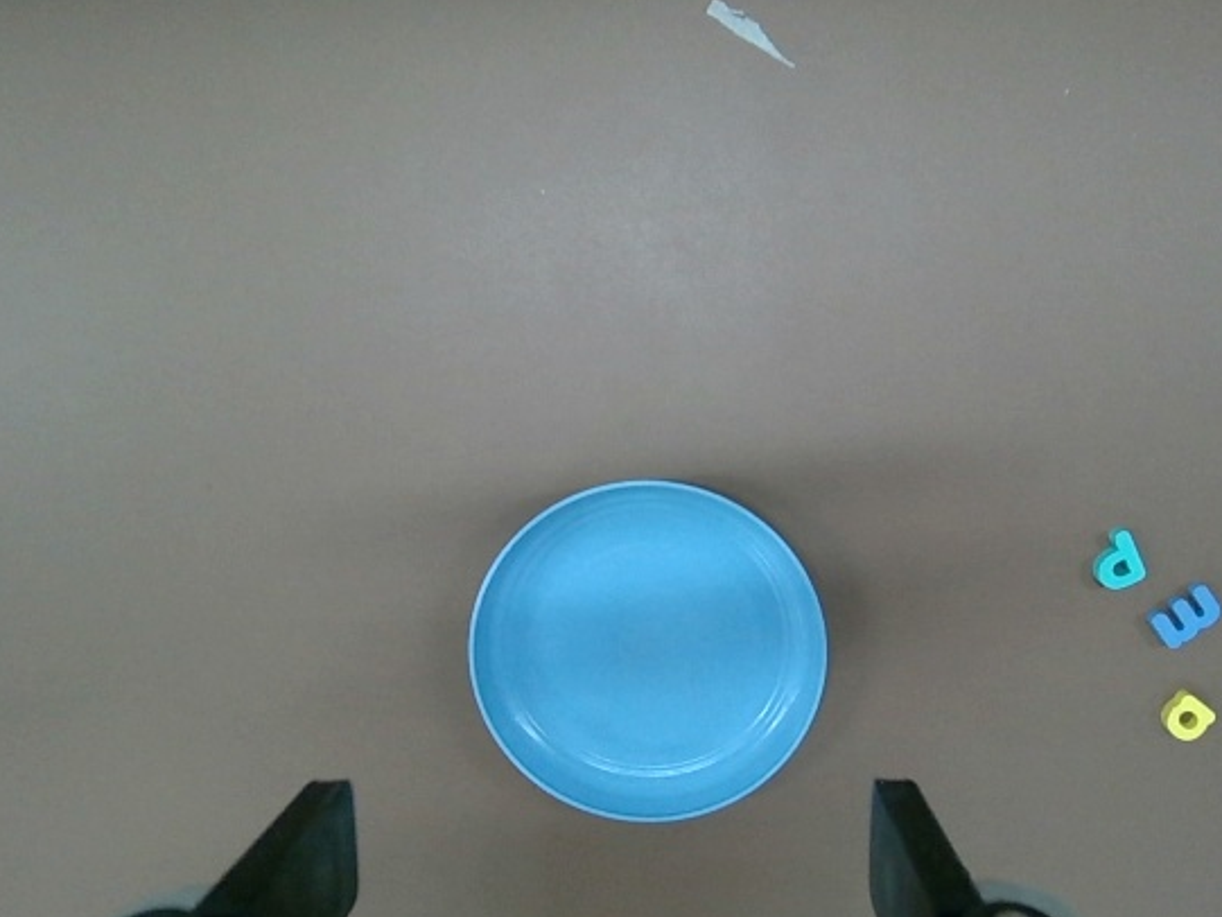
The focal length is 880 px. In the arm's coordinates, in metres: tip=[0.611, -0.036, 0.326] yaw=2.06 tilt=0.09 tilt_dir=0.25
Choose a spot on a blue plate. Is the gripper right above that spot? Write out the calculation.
Blue plate: pixel (649, 649)
Where the gripper would land: (664, 485)
Error right in the picture ≈ -0.012 m
Error up in the picture ≈ -0.099 m
Picture right, in the arm's axes = (cos(yaw), sin(yaw)) = (cos(2.06), sin(2.06)) = (-0.470, 0.883)
Picture up, in the arm's axes = (-sin(yaw), cos(yaw)) = (-0.883, -0.470)
Move = error right · picture right + error up · picture up = -0.012 · (-0.470, 0.883) + (-0.099) · (-0.883, -0.470) = (0.093, 0.036) m
Goal = tip + move = (0.611, -0.036) + (0.093, 0.036) = (0.704, 0.000) m
Length of the move = √(0.093² + 0.036²) = 0.100 m
Lined up (within 0.02 m)? 0.100 ≥ 0.02, so no
